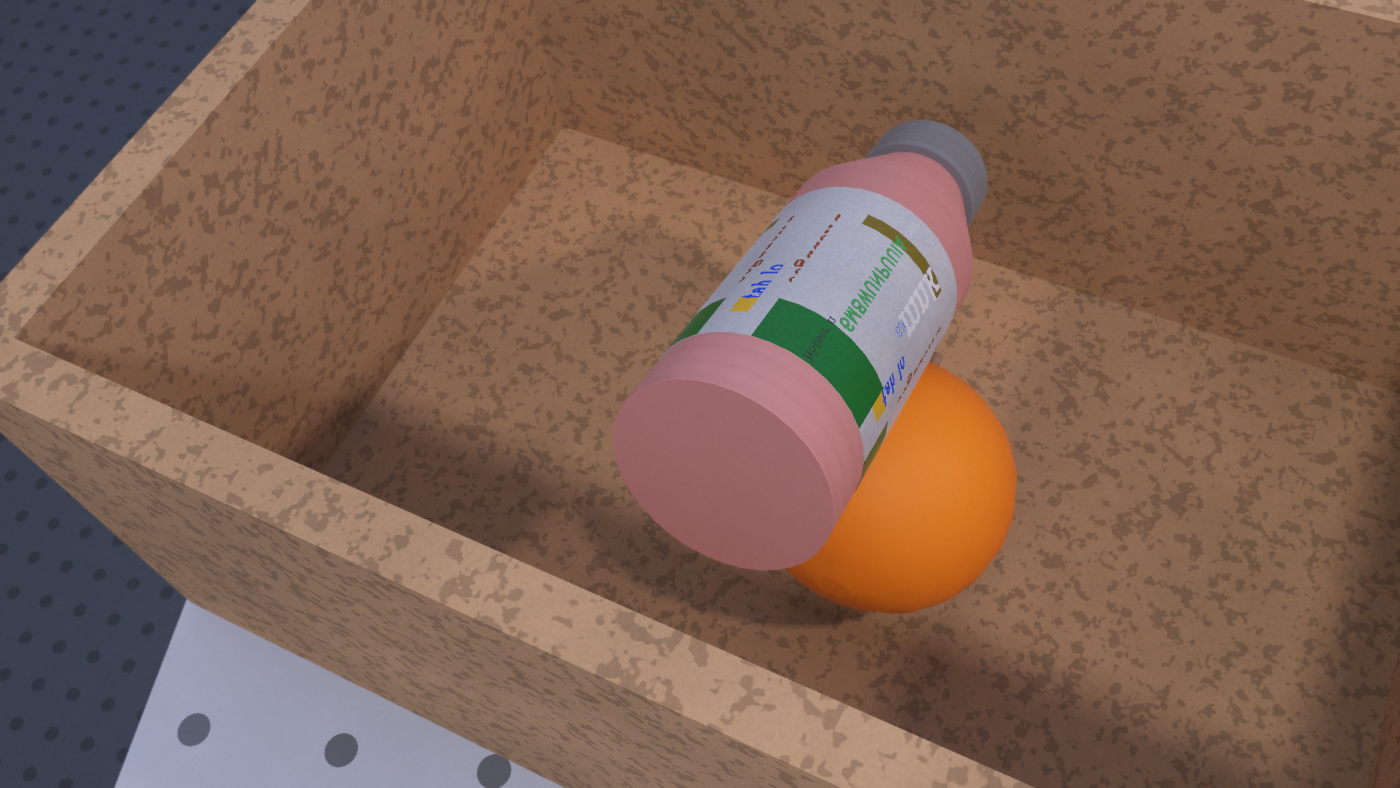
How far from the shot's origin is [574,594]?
8.19 inches

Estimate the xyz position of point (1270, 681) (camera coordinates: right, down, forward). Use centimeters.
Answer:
(13.8, 6.9, 30.8)

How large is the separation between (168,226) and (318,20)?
0.060 metres

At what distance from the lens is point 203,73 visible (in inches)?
11.01

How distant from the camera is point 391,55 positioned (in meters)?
0.324

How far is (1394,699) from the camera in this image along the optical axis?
0.976 feet

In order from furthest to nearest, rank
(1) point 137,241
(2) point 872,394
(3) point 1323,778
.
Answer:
1. (3) point 1323,778
2. (1) point 137,241
3. (2) point 872,394

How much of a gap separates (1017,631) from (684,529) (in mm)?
115

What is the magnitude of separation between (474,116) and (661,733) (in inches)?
8.52

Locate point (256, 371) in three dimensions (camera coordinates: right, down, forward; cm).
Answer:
(-11.1, -0.6, 31.8)

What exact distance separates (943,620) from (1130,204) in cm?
11.9

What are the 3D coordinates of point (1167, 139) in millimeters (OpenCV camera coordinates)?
(114, -62, 310)

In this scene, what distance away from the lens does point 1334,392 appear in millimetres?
347

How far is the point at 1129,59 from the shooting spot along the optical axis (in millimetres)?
296

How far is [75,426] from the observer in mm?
234

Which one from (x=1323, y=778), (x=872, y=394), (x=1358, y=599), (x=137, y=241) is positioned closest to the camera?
(x=872, y=394)

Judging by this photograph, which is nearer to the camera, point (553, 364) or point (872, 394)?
point (872, 394)

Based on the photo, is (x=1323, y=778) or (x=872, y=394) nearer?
(x=872, y=394)

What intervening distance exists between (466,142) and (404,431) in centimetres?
8.6

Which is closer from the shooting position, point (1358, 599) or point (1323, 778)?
point (1323, 778)

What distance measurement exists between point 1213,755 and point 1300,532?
65 mm

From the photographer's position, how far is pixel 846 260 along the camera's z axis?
248 millimetres

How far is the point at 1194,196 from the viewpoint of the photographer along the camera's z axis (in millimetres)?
321
